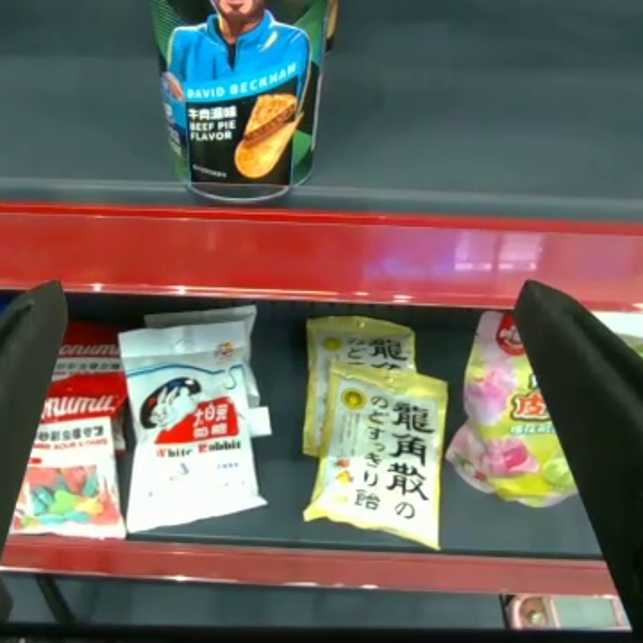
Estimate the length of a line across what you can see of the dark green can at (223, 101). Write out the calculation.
Real size ≈ 6.2 cm
Endpoints: (163, 101), (318, 101)
Apparent size = 318 − 163 = 155 px
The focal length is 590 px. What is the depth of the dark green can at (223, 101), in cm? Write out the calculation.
Depth = focal length × real size ÷ apparent size = 590 × 6.2 ÷ 155 = 23.6 cm
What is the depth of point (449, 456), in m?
0.626
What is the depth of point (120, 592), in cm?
92.5
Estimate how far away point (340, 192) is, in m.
0.258
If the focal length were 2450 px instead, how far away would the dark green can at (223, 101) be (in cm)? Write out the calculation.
Depth = focal length × real size ÷ apparent size = 2450 × 6.2 ÷ 155 = 98.0 cm
